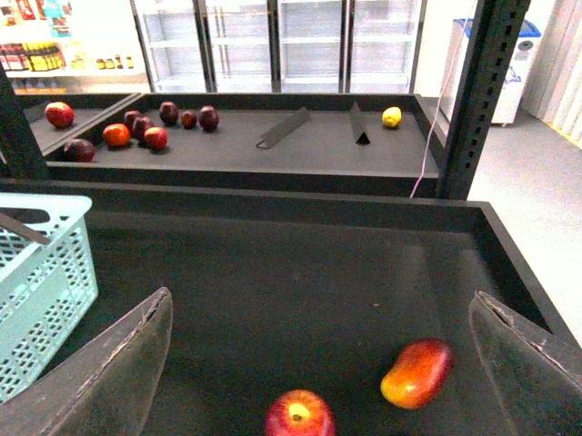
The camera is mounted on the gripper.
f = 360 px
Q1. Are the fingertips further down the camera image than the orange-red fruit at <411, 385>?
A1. No.

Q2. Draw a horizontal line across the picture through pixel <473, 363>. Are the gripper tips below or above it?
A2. Above.

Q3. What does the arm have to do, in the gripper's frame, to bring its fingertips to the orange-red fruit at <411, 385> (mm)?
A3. 140 mm to the right, 330 mm down and 210 mm forward.

